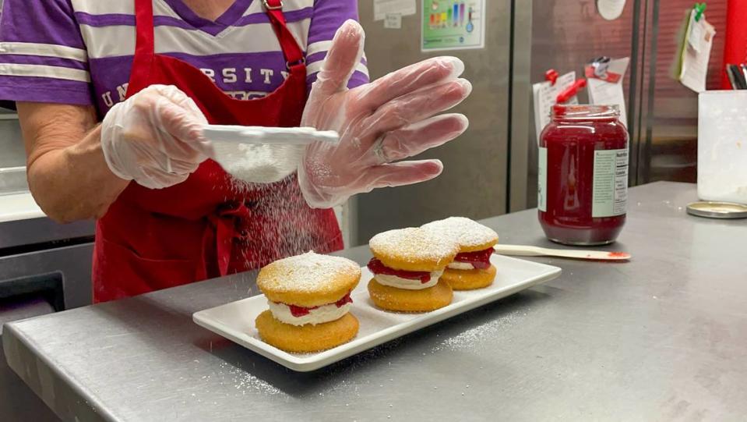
Longest side of the glass jam jar — how long?
Options: 0.10 metres | 0.15 metres
0.15 metres
From this photo, how wide is the glass jam jar?
Options: 0.21 metres | 0.14 metres | 0.07 metres | 0.10 metres
0.10 metres
Let me know the depth of the clear plastic glove at column 378, row 123.
Options: 1.82 metres | 0.90 metres
0.90 metres
